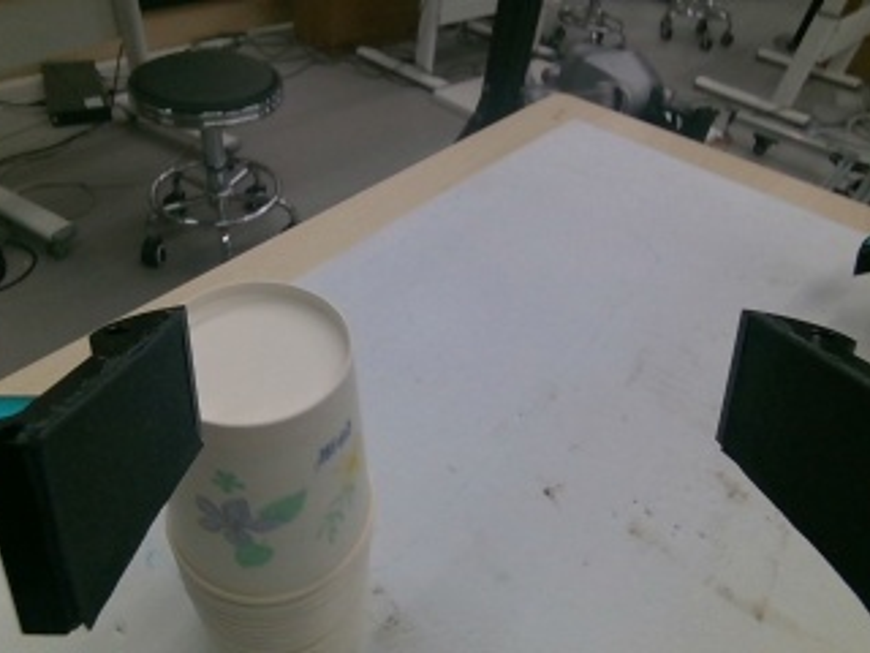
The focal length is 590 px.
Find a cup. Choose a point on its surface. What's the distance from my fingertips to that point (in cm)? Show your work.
Where the fingertips would meet: at (455, 365), depth ≈ 11.4 cm
Cup: at (270, 504), depth ≈ 16.0 cm
Forward = object depth - fingertip depth = 16.0 - 11.4 = 4.6 cm
Right of the fingertips ≈ -4.6 cm
Down from the fingertips ≈ 4.1 cm
Total distance = √(forward² + right² + down²) = √(4.6² + (-4.6)² + 4.1²) = 7.7 cm
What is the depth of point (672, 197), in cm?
61.9
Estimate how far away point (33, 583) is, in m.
0.063
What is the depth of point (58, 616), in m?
0.064
